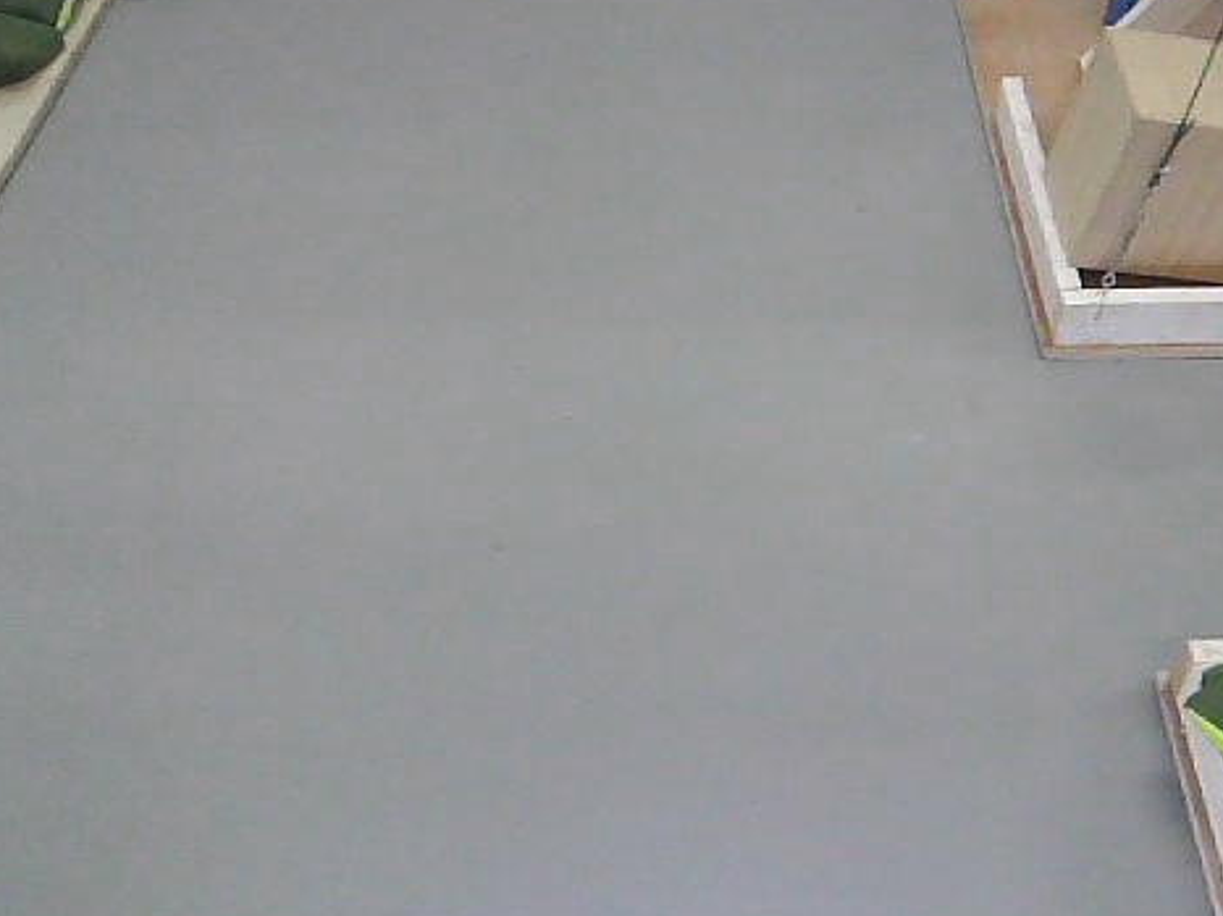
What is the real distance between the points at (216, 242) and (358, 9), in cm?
72.0
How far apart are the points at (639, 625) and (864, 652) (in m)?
0.268
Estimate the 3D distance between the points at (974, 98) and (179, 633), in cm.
151.3
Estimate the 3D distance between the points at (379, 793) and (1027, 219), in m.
1.221
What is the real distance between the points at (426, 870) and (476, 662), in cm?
25.1
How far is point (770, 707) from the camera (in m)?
1.461
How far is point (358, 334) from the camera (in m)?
1.860
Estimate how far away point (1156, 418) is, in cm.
172.5
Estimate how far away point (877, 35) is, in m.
2.319
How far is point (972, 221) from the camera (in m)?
1.989
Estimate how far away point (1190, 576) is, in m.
1.578
